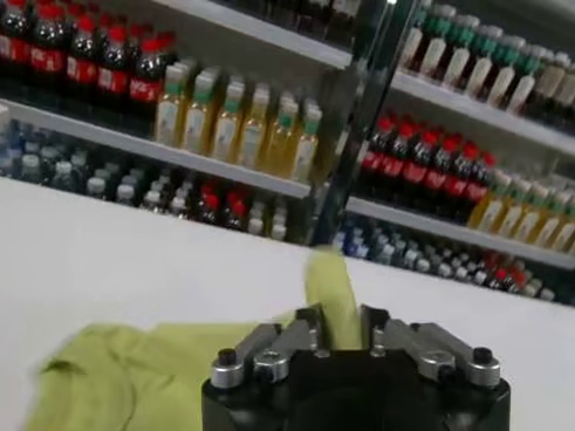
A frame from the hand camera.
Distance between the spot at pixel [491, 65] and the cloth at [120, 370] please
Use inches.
about 44.3 in
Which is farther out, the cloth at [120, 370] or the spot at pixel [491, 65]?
the spot at pixel [491, 65]
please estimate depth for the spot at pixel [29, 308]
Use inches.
about 13.3 in
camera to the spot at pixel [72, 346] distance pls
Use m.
about 0.310 m
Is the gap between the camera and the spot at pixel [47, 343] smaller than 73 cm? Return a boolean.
true
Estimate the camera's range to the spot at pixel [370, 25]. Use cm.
about 89.0 cm
